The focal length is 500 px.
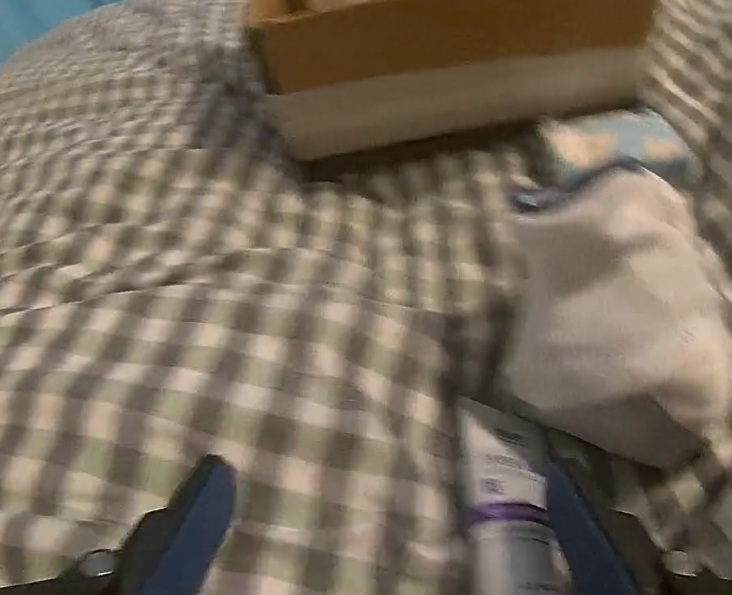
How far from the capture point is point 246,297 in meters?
0.169

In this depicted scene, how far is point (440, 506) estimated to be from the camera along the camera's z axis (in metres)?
0.131

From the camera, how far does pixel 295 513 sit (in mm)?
118

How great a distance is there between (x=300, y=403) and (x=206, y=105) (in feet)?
0.789

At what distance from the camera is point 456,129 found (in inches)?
10.34

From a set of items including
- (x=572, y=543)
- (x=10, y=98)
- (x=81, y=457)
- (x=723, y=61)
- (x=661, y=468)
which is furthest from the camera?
(x=10, y=98)

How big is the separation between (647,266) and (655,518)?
3.04 inches

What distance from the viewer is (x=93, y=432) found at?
0.381ft

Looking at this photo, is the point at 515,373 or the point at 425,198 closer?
the point at 515,373

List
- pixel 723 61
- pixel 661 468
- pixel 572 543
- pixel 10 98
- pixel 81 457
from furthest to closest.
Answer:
1. pixel 10 98
2. pixel 723 61
3. pixel 661 468
4. pixel 81 457
5. pixel 572 543

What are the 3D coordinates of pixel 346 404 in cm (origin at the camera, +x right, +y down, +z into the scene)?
(-0.6, 3.2, 14.5)

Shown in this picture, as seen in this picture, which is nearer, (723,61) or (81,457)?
(81,457)

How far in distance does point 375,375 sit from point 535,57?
0.183 meters

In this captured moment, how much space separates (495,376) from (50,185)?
230mm

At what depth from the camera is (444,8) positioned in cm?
19.8

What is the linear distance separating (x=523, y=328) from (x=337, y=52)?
15.3 centimetres

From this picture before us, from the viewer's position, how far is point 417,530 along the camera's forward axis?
0.124 meters

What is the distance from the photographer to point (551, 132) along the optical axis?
241 millimetres

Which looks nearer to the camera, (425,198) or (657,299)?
(657,299)

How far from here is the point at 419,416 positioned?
6.30 inches

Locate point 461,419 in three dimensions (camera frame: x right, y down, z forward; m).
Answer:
(0.032, 0.042, 0.164)

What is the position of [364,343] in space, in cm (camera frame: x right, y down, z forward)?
(-0.1, 1.5, 16.4)

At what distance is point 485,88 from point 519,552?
0.218m
